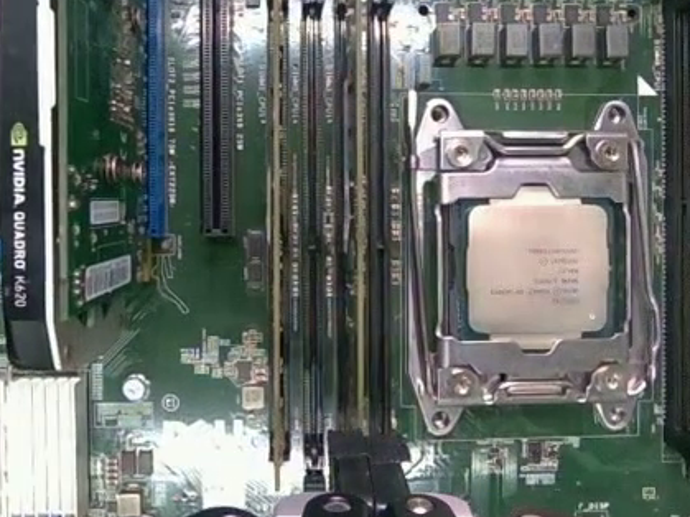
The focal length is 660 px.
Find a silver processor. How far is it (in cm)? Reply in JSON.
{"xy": [536, 270], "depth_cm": 19.5}
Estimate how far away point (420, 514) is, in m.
0.109
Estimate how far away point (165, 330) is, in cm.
19.8
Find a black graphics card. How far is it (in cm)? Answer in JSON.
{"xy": [23, 137], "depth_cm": 12.8}
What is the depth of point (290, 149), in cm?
19.8
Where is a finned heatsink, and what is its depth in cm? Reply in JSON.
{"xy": [2, 451], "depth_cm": 18.7}
